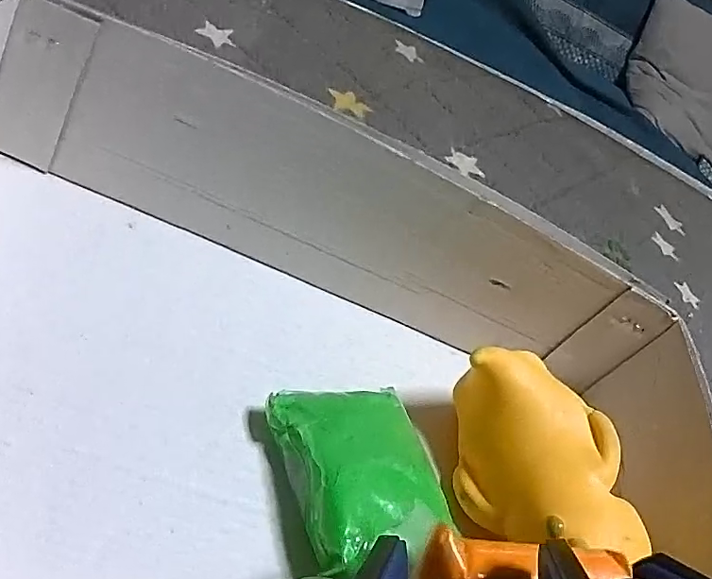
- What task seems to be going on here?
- Moving items in or out of a box
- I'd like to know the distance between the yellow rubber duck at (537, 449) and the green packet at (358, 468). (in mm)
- 58 millimeters
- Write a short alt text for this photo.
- A green packet, a yellow toy and a shiny orange object lie in the corner of a white open box.
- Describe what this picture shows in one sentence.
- A gripper's dark fingertips are at an orange object inside a pale open box that also holds a green packet and a yellow toy, with star-patterned grey fabric outside.
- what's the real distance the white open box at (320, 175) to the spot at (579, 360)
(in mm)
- 131 millimeters
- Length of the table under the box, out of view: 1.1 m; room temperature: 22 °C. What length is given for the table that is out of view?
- The table's length is given as 1.1 m.
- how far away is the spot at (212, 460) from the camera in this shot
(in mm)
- 199 millimeters
